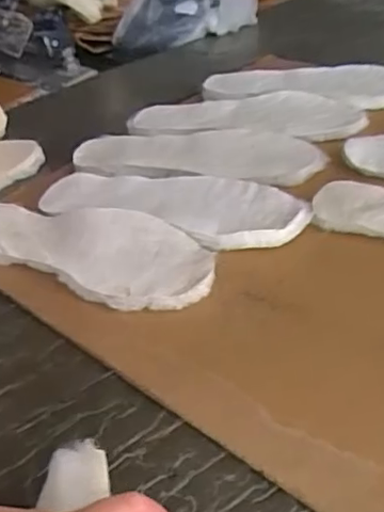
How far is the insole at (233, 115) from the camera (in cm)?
72.5
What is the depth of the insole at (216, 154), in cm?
66.6
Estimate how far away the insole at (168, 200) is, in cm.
59.5
